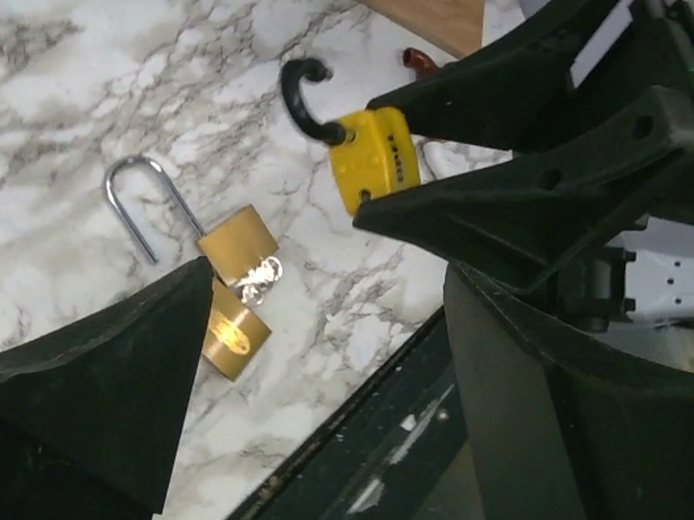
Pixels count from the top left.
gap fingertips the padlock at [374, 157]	8cm
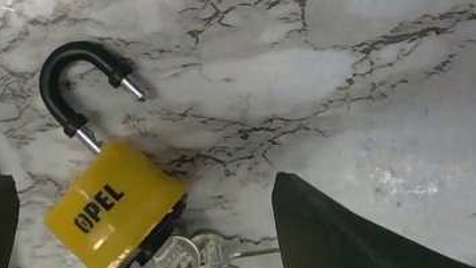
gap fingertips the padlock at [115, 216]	5cm
